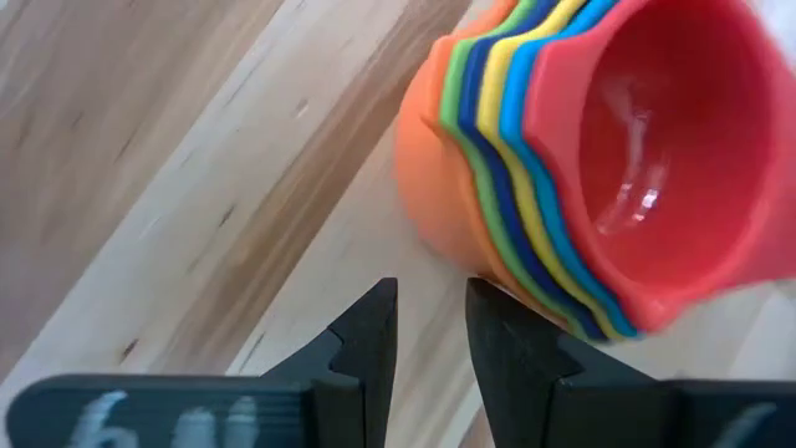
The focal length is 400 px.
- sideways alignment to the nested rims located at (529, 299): right by 0.8 in
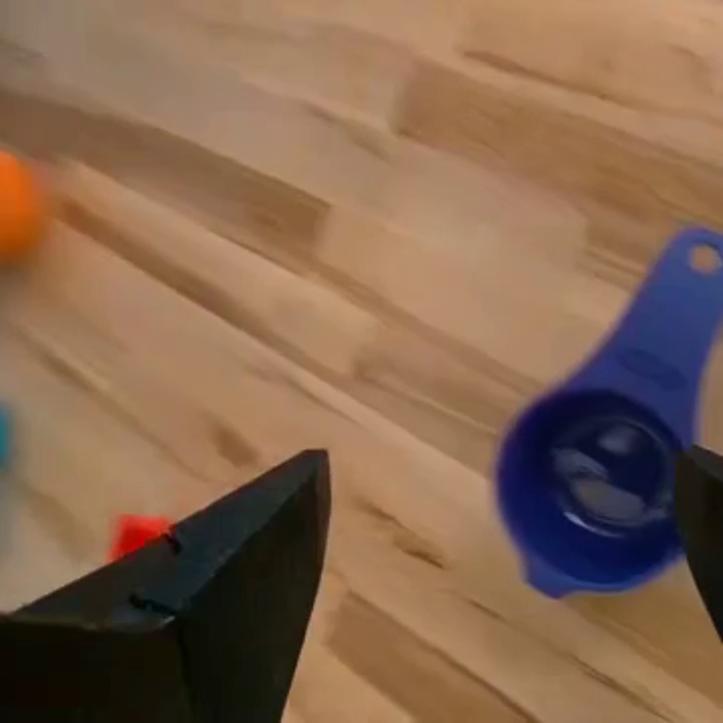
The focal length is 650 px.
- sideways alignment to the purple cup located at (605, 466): right by 2.0 in
